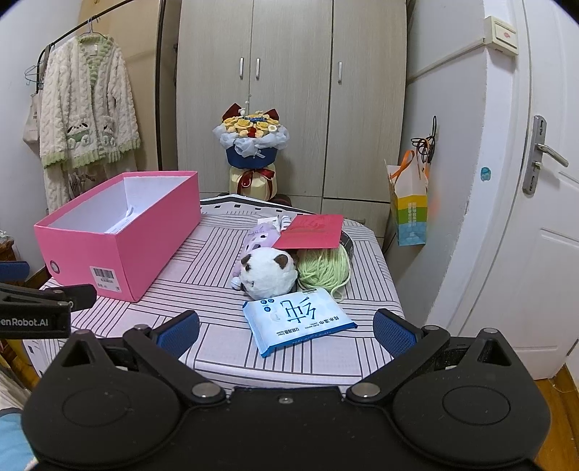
Q1. What's the camera depth reading for the surface at (x=322, y=117), in centimeters?
A1. 109.1 cm

Q2. What's the camera depth reading for the surface at (x=504, y=288), in centimeters?
A2. 64.5 cm

Q3. What's the camera depth reading for the surface at (x=104, y=172), in centimeters?
A3. 126.7 cm

Q4. What's the camera depth reading for the surface at (x=111, y=334), in centimeters?
A4. 28.2 cm

Q5. What's the camera depth reading for the surface at (x=368, y=101), in centimeters?
A5. 103.9 cm

Q6. What's the camera depth reading for the surface at (x=180, y=198), in centimeters?
A6. 46.0 cm

Q7. The surface at (x=111, y=161) — depth, in centimeters?
A7. 107.8 cm

